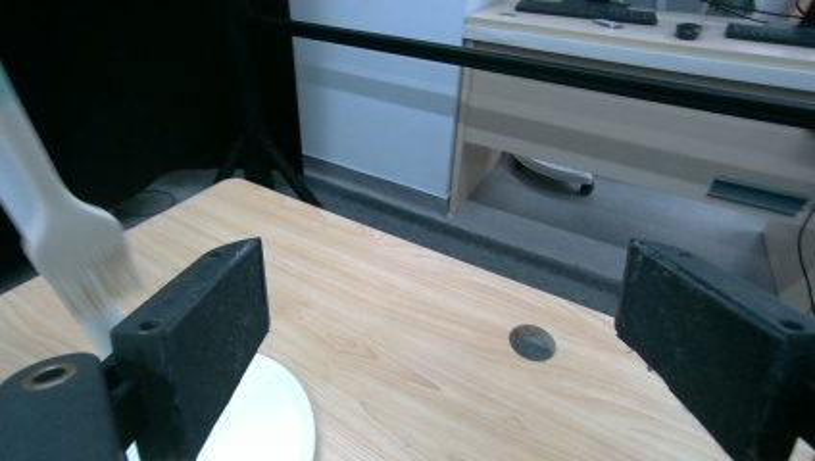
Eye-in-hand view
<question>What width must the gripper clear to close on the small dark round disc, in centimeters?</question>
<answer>Roughly 4.8 centimetres</answer>
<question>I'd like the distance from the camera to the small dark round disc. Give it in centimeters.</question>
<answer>Roughly 45.1 centimetres</answer>
